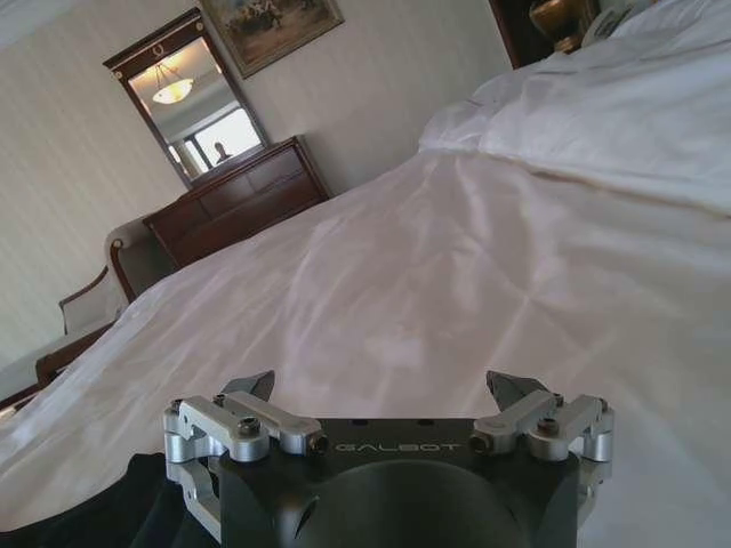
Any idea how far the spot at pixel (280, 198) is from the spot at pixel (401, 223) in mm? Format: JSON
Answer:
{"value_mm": 2365}
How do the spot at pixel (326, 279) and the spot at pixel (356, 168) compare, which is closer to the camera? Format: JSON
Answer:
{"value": "spot at pixel (326, 279)"}
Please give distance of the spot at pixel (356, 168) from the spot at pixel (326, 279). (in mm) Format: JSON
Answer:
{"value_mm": 2841}
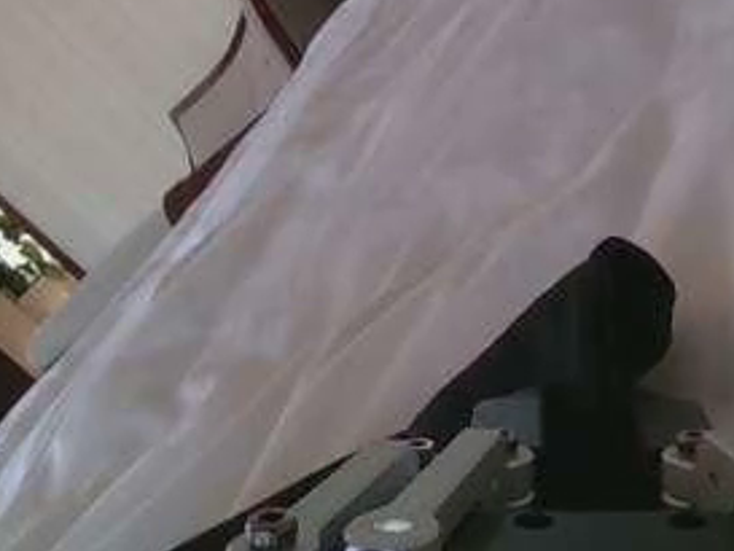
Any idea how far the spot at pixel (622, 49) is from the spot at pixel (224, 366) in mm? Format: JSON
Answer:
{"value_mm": 231}
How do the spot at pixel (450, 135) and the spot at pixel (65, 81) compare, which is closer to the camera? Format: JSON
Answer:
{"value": "spot at pixel (450, 135)"}
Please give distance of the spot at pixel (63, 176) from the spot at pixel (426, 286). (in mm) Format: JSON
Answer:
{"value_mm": 4385}
